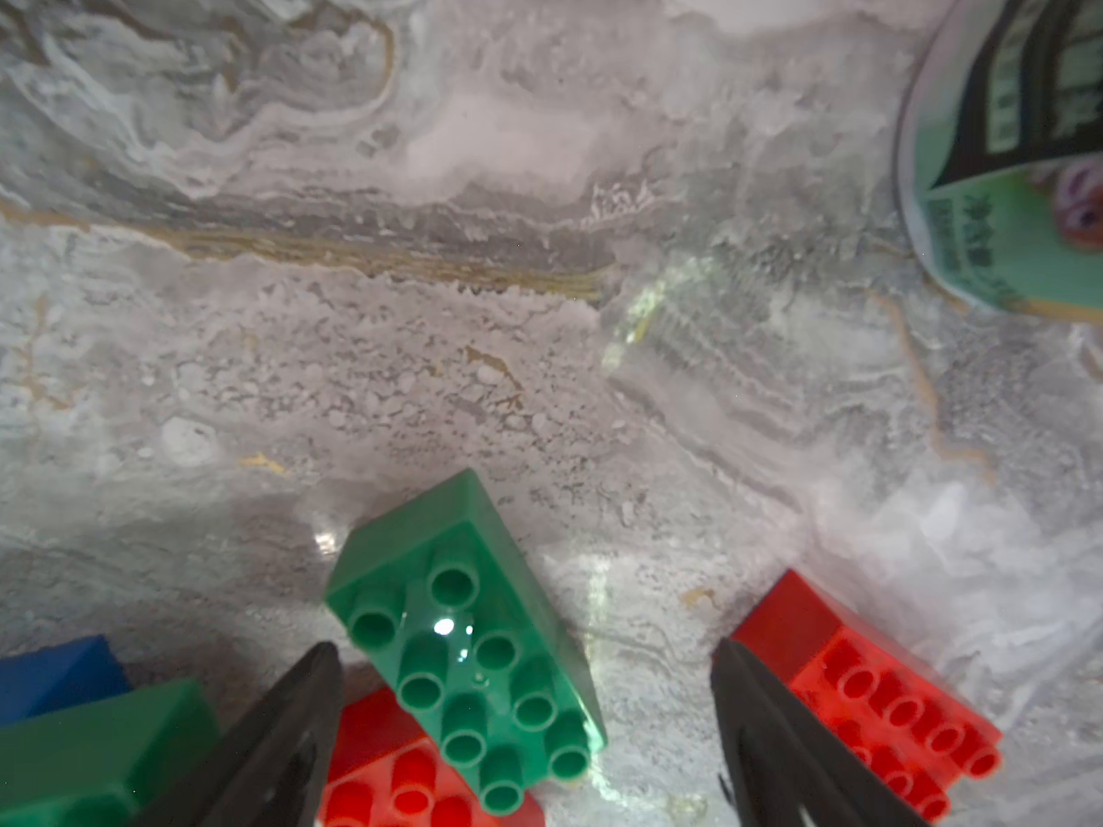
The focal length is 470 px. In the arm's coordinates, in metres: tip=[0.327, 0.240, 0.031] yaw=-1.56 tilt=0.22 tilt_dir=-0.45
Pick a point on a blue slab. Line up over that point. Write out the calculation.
Blue slab: pixel (9, 690)
Going straight down, the gripper lands at: (525, 670)
Offset right in the image ~ -0.105 m
Offset up in the image ~ -0.003 m
Image right, in the arm's axes = (cos(yaw), sin(yaw)) = (cos(-1.56), sin(-1.56)) = (0.011, -1.000)
Image up, in the arm's axes = (-sin(yaw), cos(yaw)) = (1.000, 0.011)
Move = offset right * image right + offset up * image up = -0.105 * (0.011, -1.000) + (-0.003) * (1.000, 0.011) = (-0.004, 0.105) m
Target = tip + move = (0.327, 0.240) + (-0.004, 0.105) = (0.323, 0.345) m
Length of the move = sqrt((-0.004)**2 + 0.105**2) = 0.105 m
Lined up already (within 0.02 m)? 0.105 >= 0.02, so no
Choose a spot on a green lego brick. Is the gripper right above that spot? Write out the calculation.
Green lego brick: pixel (436, 598)
Going straight down, the gripper lands at: (525, 670)
Offset right in the image ~ -0.017 m
Offset up in the image ~ 0.022 m
Image right, in the arm's axes = (cos(yaw), sin(yaw)) = (cos(-1.56), sin(-1.56)) = (0.011, -1.000)
Image up, in the arm's axes = (-sin(yaw), cos(yaw)) = (1.000, 0.011)
Move = offset right * image right + offset up * image up = -0.017 * (0.011, -1.000) + 0.022 * (1.000, 0.011) = (0.022, 0.017) m
Target = tip + move = (0.327, 0.240) + (0.022, 0.017) = (0.349, 0.257) m
Length of the move = sqrt(0.022**2 + 0.017**2) = 0.028 m
Lined up (within 0.02 m)? 0.028 >= 0.02, so no
